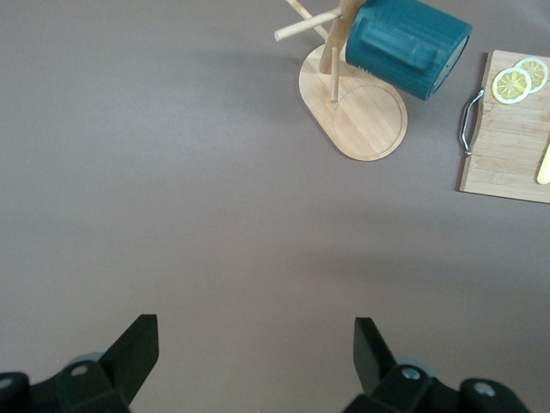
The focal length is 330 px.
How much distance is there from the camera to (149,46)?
1.888ft

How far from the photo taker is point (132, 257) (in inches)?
24.75

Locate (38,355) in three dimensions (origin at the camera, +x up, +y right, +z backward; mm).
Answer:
(-291, -479, -661)

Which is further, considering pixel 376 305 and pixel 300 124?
pixel 376 305

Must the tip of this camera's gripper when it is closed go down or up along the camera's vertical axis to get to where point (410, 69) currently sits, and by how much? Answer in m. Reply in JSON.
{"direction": "up", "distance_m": 0.197}

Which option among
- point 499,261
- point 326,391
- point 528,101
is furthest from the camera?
point 326,391

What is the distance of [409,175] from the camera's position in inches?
23.48

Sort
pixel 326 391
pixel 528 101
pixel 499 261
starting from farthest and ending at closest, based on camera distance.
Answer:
pixel 326 391
pixel 499 261
pixel 528 101

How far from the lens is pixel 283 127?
59.0cm

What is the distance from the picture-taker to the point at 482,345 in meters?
0.638

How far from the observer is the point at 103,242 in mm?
626

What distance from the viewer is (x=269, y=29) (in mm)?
568

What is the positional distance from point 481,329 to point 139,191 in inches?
27.44

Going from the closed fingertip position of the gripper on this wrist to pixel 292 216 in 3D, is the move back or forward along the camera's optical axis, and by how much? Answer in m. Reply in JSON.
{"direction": "forward", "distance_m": 0.447}

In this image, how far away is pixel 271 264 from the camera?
62.5 centimetres

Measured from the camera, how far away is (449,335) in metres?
0.636

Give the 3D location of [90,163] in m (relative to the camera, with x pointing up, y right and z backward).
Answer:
(0.086, -0.342, -0.605)

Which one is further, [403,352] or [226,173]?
[403,352]

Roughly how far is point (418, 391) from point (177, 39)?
62.9 cm

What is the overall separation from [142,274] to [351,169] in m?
0.440

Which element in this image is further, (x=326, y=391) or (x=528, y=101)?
(x=326, y=391)

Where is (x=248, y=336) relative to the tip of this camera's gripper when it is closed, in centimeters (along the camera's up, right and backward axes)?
(-18.4, -4.6, -48.2)

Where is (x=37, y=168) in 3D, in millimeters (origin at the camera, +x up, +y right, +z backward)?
(77, -443, -608)

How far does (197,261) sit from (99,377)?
53.6cm

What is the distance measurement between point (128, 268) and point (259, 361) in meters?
0.312

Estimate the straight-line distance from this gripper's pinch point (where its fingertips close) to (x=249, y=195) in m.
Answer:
0.454

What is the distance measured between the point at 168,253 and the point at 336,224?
0.319 m
